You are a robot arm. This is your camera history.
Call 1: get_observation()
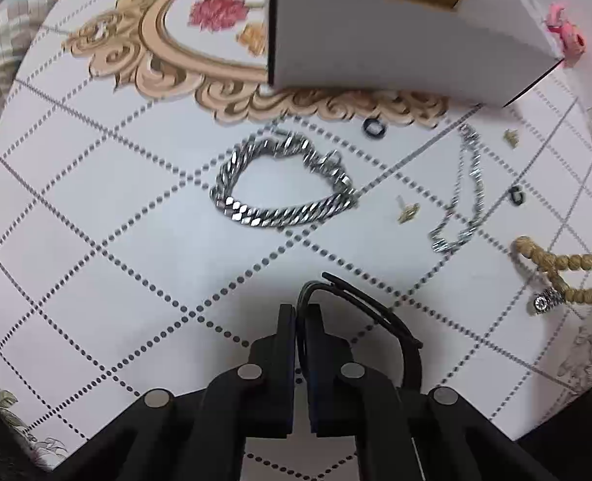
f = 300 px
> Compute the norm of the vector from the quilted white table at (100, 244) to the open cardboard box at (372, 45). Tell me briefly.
I'd say 6.9 in.
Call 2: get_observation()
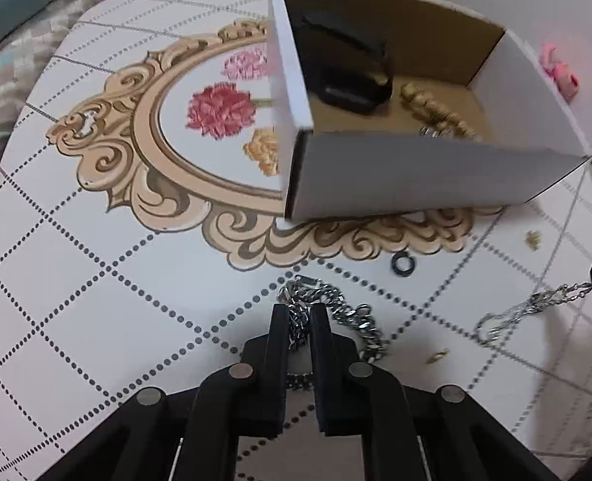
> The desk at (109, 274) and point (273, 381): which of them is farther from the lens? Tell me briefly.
the desk at (109, 274)
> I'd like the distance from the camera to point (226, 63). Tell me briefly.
7.3 in.
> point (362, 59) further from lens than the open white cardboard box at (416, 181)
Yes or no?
Yes.
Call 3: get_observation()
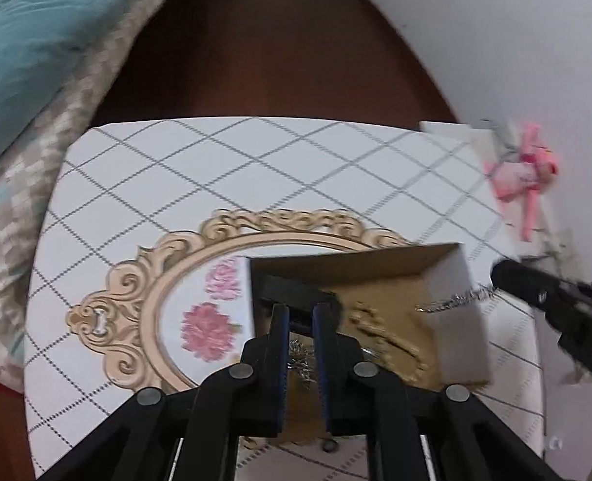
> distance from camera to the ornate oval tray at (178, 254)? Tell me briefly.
It's 10.1 in away.
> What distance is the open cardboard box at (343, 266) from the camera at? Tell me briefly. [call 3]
The open cardboard box at (343, 266) sits about 8.8 in away.
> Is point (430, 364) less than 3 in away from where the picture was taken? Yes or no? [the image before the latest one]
No.
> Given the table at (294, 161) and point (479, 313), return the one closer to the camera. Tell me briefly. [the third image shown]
Point (479, 313) is the nearer one.
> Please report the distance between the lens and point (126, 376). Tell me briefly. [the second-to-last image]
I'd estimate 4.7 in.
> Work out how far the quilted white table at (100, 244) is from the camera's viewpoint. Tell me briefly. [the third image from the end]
Roughly 5.4 in from the viewpoint.
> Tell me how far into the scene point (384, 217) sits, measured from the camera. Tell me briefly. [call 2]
6.3 in.
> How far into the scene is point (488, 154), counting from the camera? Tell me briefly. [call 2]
Roughly 4.1 in.
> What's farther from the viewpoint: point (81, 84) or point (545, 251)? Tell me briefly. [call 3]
Point (545, 251), I'd say.
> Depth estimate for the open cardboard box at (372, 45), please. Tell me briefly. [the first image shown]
4.8 in, roughly.
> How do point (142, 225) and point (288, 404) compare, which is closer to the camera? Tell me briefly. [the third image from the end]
Point (288, 404) is closer to the camera.
